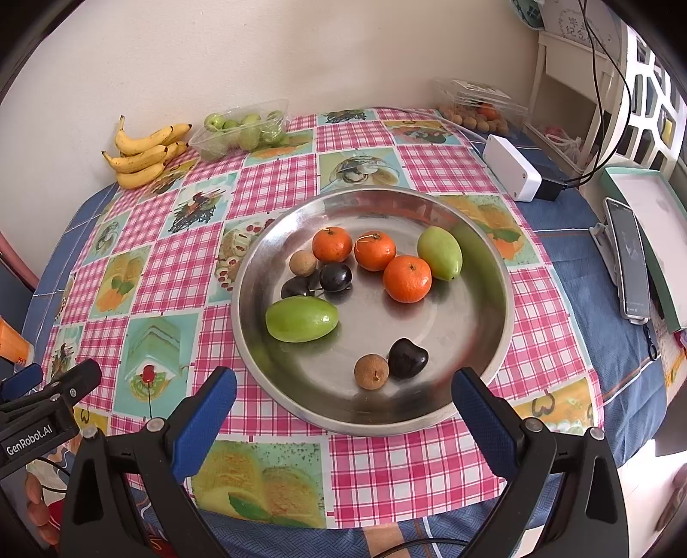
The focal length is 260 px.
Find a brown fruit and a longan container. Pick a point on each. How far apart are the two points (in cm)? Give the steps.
Brown fruit: at (370, 371), depth ≈ 17.6 cm
Longan container: at (492, 119), depth ≈ 39.1 cm
Difference in the image plane ≈ 51.3 cm
Depth difference = 39.1 - 17.6 = 21.5 cm
Distance = √(difference in the image plane² + depth difference²) = √(51.3² + 21.5²) = 55.6 cm
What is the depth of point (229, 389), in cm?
9.7
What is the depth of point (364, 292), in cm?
23.4
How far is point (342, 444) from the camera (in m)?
0.167
